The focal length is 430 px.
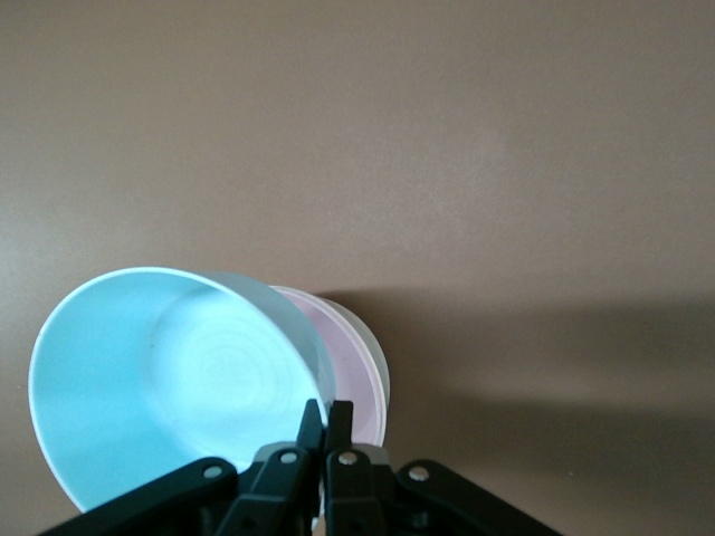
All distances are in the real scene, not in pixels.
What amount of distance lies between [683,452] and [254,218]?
0.261 metres

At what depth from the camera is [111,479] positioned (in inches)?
6.64

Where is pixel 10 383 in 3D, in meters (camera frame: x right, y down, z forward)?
(-0.299, 0.097, 0.366)

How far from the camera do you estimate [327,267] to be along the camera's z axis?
26.0cm

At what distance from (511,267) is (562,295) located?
0.028 m

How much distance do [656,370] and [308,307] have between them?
0.565 ft

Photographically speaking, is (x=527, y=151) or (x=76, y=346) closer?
(x=76, y=346)

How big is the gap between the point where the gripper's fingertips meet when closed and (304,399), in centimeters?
2.6

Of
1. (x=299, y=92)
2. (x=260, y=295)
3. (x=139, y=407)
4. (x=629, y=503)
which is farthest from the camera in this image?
(x=299, y=92)

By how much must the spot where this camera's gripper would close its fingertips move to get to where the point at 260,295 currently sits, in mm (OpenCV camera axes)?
(-25, -50, -7)

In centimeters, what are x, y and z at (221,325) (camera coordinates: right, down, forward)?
(-6.0, 2.4, 18.7)

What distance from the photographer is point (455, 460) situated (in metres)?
0.238

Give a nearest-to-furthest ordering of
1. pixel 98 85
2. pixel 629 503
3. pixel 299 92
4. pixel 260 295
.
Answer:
pixel 260 295 < pixel 629 503 < pixel 299 92 < pixel 98 85

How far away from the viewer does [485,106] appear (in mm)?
226

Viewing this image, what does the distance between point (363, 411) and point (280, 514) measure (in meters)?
0.142

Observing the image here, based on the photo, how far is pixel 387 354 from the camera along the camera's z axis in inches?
9.79

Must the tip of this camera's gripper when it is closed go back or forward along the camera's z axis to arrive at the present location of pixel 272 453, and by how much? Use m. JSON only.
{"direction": "back", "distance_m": 0.043}

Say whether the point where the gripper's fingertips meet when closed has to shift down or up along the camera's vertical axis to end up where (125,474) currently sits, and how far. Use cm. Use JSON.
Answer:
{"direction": "down", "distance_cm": 2.3}

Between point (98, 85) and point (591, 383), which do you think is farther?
point (98, 85)

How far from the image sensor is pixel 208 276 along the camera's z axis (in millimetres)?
146

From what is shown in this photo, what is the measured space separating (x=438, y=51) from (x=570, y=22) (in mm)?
65

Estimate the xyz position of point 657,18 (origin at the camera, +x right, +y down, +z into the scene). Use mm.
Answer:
(138, -117, 199)

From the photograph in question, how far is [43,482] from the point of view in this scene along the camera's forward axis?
0.356m

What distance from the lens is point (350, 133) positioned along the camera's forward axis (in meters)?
0.252

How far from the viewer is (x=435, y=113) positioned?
0.772 ft

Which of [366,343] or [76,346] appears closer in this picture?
[76,346]

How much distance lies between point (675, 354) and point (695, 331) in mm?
14
